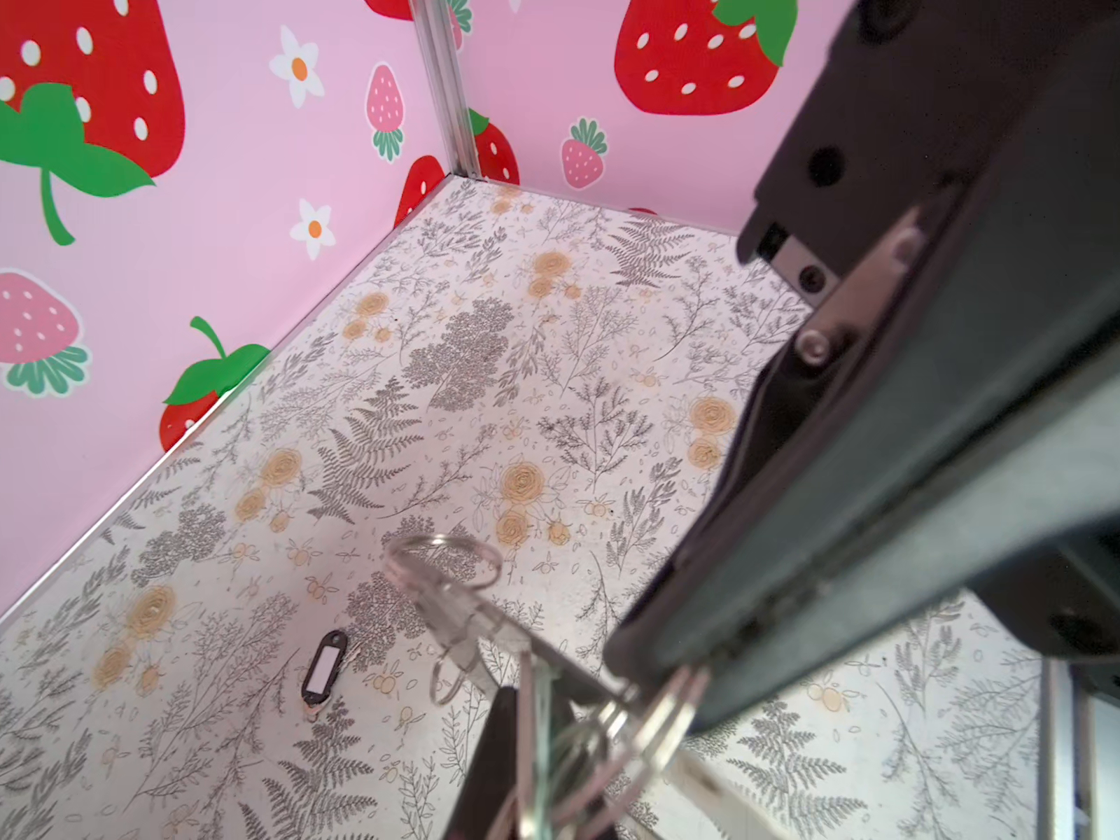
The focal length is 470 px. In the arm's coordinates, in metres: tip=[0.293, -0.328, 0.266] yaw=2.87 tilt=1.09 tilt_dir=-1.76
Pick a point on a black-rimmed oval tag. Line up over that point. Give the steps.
Black-rimmed oval tag: at (322, 672)
Going straight down, the gripper lands at: (591, 772)
Offset right in the picture ~ -0.194 m
Offset up in the picture ~ 0.061 m
Picture right, in the arm's axes = (cos(yaw), sin(yaw)) = (cos(2.87), sin(2.87)) = (-0.963, 0.268)
Picture up, in the arm's axes = (-sin(yaw), cos(yaw)) = (-0.268, -0.963)
Move = offset right * picture right + offset up * picture up = -0.194 * (-0.963, 0.268) + 0.061 * (-0.268, -0.963) = (0.170, -0.111) m
Goal = tip + move = (0.293, -0.328) + (0.170, -0.111) = (0.463, -0.439) m
Distance to move = sqrt(0.170**2 + (-0.111)**2) = 0.203 m
Already lined up (within 0.02 m)? 0.203 >= 0.02, so no
